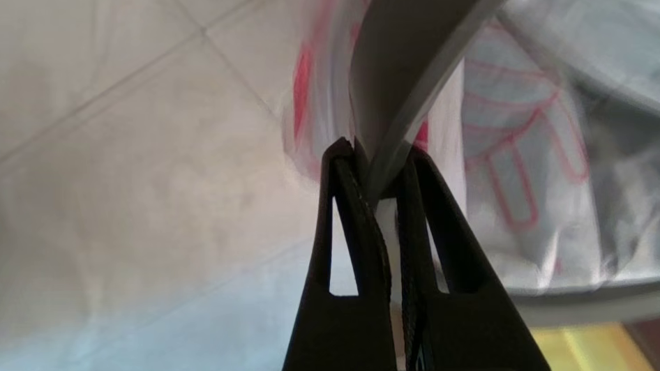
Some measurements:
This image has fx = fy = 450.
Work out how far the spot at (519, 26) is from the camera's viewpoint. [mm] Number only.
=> 183
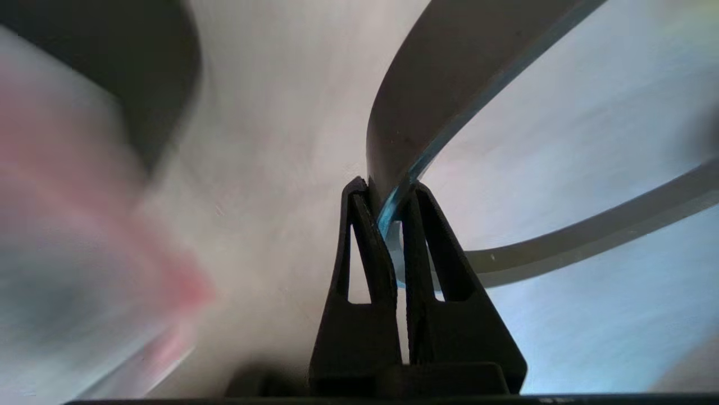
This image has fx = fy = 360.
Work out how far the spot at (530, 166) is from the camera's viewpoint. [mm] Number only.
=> 389
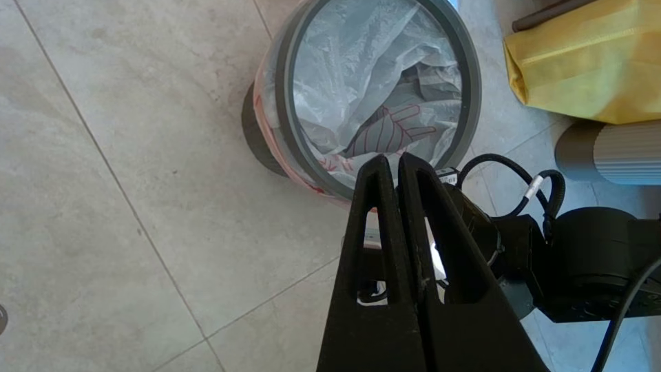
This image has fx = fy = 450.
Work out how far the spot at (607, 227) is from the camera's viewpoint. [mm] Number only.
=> 284
